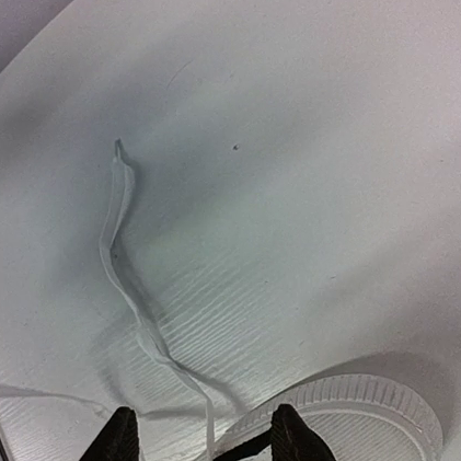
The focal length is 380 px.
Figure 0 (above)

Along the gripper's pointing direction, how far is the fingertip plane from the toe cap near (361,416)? 36 millimetres
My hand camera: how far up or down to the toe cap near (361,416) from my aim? 57 millimetres down
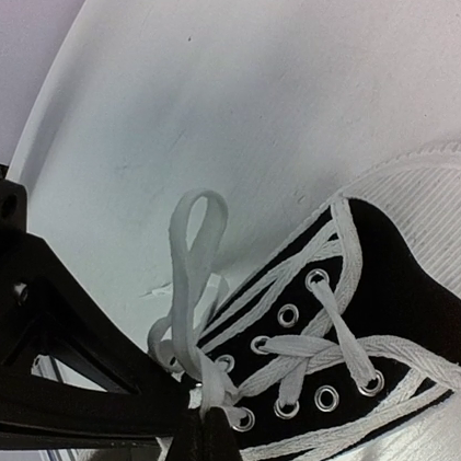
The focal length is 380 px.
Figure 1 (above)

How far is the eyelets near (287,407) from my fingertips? 32 millimetres
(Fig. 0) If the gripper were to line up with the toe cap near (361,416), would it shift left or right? right
